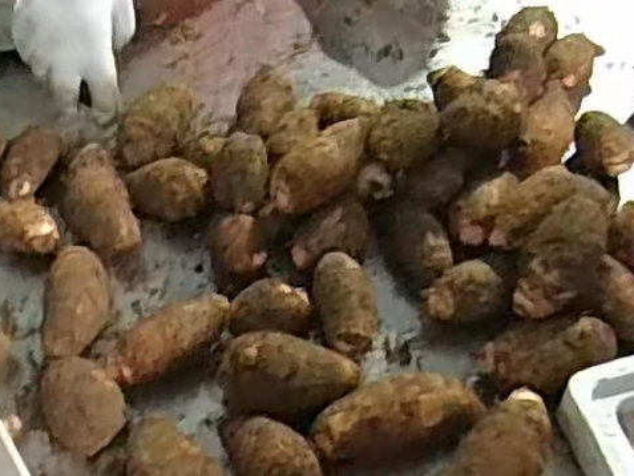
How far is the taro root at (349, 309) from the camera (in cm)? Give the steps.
Edge pixels: (329, 251), (362, 353)
Actual size ≈ 7.9 cm
Size in the image = √((362 - 329)² + (353 - 251)²) = 107 px
Focal length ≈ 900 px
Depth = focal length × actual size / size in the image = 900 × 7.9 / 107 = 66.4 cm
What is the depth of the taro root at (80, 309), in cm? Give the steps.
Edge pixels: (80, 245), (72, 356)
Actual size ≈ 8.3 cm
Size in the image = √((80 - 72)² + (356 - 245)²) = 111 px
Depth = focal length × actual size / size in the image = 900 × 8.3 / 111 = 67.3 cm
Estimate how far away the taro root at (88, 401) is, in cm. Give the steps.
Edge pixels: (78, 356), (78, 458)
Actual size ≈ 7.0 cm
Size in the image = 458 - 356 = 102 px
Depth = focal length × actual size / size in the image = 900 × 7.0 / 102 = 61.8 cm
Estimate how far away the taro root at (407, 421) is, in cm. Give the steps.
Edge pixels: (319, 456), (466, 385)
Actual size ≈ 11.1 cm
Size in the image = √((466 - 319)² + (456 - 385)²) = 163 px
Depth = focal length × actual size / size in the image = 900 × 11.1 / 163 = 61.3 cm
